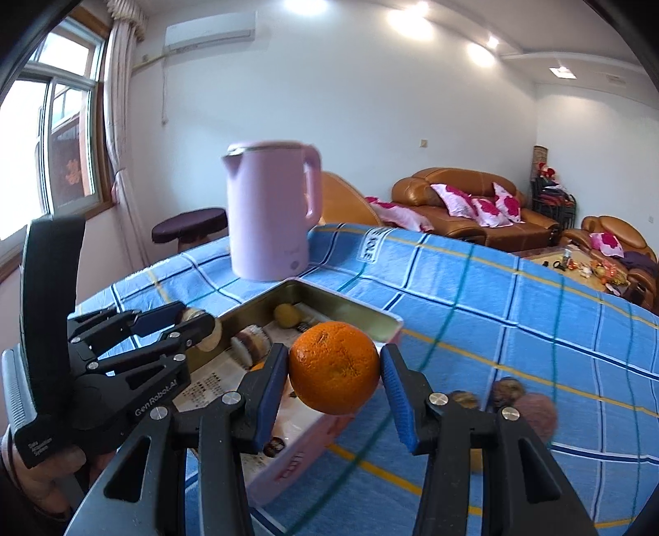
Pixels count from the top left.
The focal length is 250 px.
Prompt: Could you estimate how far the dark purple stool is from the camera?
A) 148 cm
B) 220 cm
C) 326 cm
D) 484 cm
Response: A) 148 cm

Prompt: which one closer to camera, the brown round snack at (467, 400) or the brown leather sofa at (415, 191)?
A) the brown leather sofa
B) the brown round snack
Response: B) the brown round snack

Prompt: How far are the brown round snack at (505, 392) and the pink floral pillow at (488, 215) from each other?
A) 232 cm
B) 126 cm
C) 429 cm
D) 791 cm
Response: A) 232 cm

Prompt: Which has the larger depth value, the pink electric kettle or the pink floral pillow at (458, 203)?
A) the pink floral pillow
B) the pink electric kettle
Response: A) the pink floral pillow

